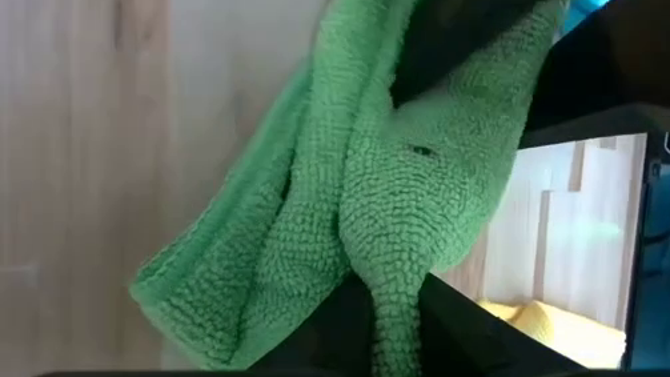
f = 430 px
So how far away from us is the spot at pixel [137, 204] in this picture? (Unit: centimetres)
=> Depth: 9.6 cm.
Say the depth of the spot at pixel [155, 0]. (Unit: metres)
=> Maybe 0.096 m.
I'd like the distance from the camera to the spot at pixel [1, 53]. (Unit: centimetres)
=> Roughly 8.0 cm.
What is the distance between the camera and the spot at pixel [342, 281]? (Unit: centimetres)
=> Maybe 10.2 cm.
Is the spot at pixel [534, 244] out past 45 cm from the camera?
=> No.
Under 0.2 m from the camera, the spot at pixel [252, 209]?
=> Yes.
